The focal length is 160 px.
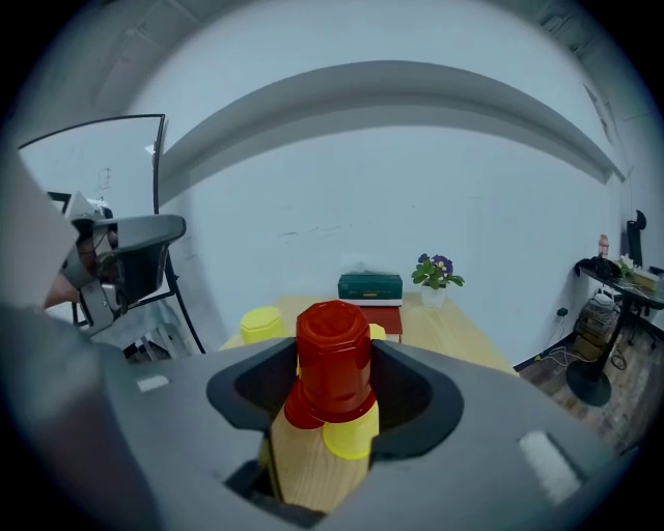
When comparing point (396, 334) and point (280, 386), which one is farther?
point (396, 334)

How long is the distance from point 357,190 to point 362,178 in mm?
43

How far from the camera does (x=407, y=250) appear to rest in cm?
51.2

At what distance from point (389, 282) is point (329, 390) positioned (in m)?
0.307

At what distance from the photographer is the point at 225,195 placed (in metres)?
0.569

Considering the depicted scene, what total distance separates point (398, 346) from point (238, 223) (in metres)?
0.708

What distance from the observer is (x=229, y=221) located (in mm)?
591

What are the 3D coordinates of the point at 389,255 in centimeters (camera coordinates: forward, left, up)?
(52.4, -18.9, 2.7)

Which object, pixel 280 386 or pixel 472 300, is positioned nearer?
pixel 280 386

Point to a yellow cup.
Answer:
(353,436)

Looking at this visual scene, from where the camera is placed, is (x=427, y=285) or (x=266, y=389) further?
(x=427, y=285)

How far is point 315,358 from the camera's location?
77 millimetres

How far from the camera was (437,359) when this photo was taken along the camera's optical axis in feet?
0.200

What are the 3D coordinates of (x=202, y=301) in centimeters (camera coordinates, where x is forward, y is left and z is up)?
(72.6, 75.7, -21.7)

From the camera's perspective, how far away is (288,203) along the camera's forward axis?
539 mm

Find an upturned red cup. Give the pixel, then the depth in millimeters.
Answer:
[333,358], 76 millimeters

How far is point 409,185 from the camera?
46.5 cm

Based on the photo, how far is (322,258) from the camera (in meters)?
0.564

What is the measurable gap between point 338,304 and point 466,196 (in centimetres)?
63.3
